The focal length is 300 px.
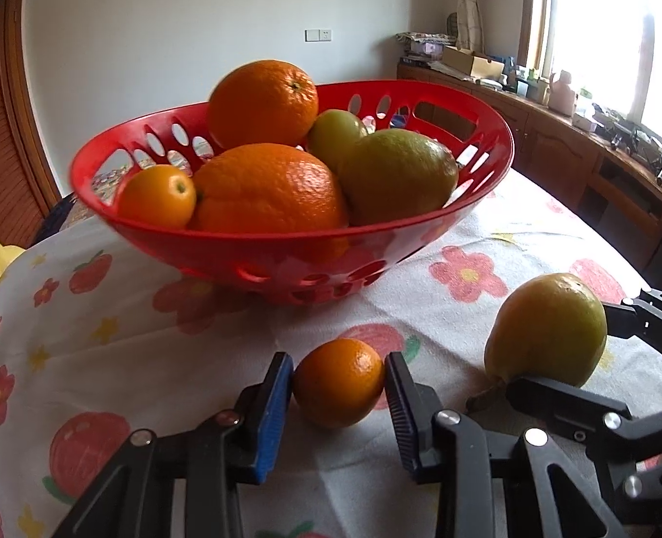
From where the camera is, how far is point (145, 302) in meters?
0.171

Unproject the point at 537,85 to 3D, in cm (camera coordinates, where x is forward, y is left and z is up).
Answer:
(110.0, -109.6, 101.7)

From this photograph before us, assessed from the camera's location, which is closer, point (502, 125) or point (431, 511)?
point (431, 511)

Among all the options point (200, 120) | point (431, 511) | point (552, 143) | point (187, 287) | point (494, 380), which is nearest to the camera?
point (431, 511)

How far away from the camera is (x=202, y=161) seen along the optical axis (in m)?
0.215

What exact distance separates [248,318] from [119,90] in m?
2.003

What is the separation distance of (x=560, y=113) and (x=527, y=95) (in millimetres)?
275

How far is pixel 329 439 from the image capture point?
0.379 ft

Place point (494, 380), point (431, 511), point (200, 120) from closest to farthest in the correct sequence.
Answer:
point (431, 511) < point (494, 380) < point (200, 120)

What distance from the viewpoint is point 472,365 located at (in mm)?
139

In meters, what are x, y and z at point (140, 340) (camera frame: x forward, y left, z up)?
(0.150, 0.115, -0.041)

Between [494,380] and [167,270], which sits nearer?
[494,380]

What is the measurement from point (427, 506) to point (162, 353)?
155 mm

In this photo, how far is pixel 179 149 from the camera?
19.8 cm

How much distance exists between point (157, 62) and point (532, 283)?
6.653 ft

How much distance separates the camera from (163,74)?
131.1 cm

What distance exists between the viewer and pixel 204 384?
0.437ft

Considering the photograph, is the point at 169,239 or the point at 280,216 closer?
the point at 169,239

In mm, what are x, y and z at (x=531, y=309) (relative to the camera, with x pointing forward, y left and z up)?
(104, -84, -16)

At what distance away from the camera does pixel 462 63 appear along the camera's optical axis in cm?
125.1

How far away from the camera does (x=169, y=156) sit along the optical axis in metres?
0.196

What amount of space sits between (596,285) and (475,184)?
0.166 metres

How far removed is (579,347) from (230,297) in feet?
0.607
